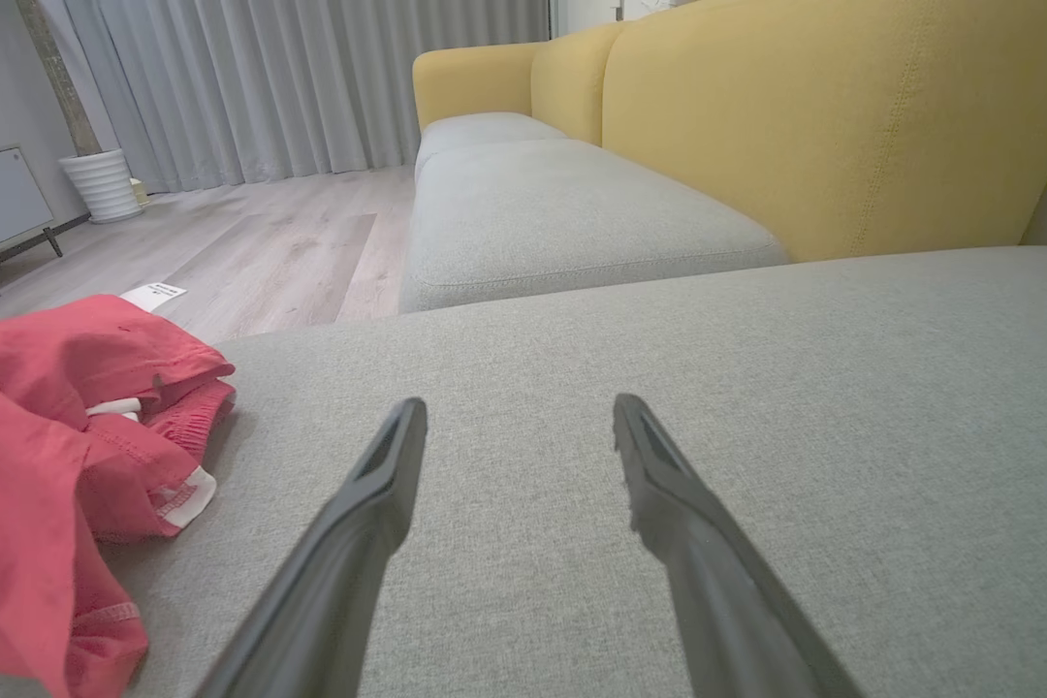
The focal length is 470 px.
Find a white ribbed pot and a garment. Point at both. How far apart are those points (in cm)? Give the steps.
White ribbed pot: at (96, 173), depth ≈ 258.0 cm
Garment: at (36, 476), depth ≈ 17.6 cm
Difference across the image ≈ 249.4 cm
Depth difference = 258.0 − 17.6 = 240.4 cm
Total distance = √(difference across the image² + depth difference²) = √(249.4² + 240.4²) = 346.4 cm
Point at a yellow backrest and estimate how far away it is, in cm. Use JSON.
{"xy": [863, 117], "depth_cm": 57.5}
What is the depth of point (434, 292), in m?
0.626
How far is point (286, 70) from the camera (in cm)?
314.1
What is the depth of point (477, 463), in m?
0.264
